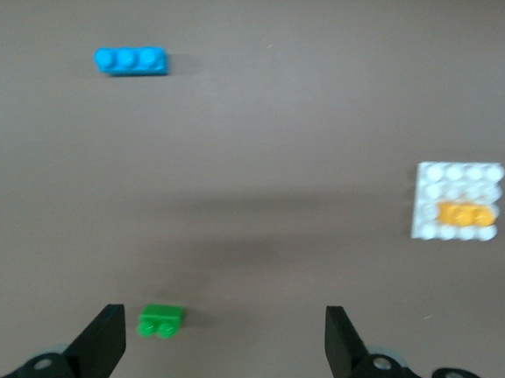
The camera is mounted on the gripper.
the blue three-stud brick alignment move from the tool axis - Left 170 mm, up 213 mm.
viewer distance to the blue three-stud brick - 490 mm.
